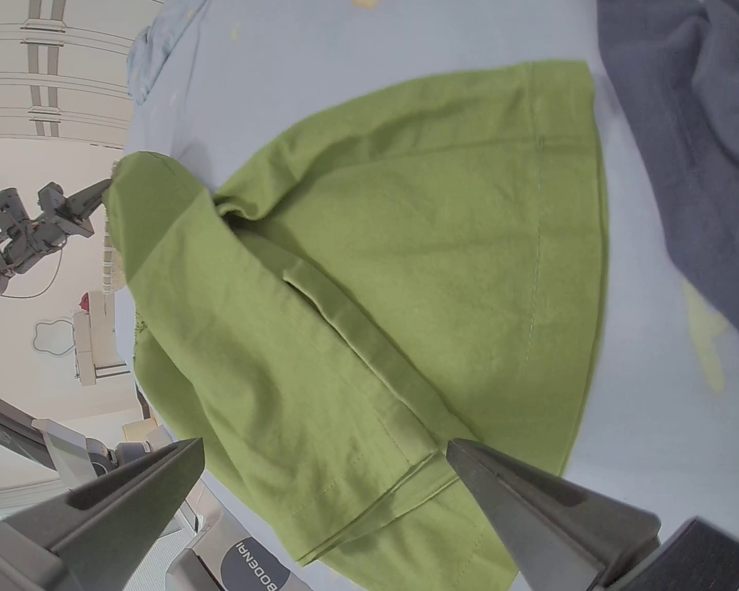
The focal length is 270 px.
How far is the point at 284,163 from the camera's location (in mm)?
129

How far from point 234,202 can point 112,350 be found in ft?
11.16

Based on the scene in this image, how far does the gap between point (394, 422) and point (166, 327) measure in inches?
6.77

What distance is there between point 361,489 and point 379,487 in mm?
11

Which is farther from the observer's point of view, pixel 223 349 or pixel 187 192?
pixel 187 192

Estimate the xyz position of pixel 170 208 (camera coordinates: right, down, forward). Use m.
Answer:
(-0.170, -0.081, 0.189)

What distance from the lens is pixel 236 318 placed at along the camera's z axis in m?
0.15

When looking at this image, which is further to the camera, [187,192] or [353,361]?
[187,192]

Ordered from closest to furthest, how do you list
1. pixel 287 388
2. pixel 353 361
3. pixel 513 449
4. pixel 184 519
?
1. pixel 513 449
2. pixel 353 361
3. pixel 287 388
4. pixel 184 519

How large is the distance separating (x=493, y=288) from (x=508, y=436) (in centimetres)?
5.4

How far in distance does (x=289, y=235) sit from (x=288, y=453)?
125 mm

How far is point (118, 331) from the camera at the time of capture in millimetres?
717

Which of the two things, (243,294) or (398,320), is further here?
(243,294)

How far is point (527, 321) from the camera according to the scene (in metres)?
0.09

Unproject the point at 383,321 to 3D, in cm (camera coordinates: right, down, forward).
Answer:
(0.6, 1.1, 11.7)

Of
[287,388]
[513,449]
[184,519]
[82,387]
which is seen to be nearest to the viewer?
[513,449]

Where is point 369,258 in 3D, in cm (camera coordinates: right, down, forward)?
(0.0, -1.7, 12.0)

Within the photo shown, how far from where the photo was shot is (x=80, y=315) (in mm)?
1724

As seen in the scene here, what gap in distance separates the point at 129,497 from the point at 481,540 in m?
0.13

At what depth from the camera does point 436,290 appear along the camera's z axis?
0.339 ft

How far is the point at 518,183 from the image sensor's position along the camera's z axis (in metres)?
0.08

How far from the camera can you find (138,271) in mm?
173

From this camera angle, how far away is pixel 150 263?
6.75 inches
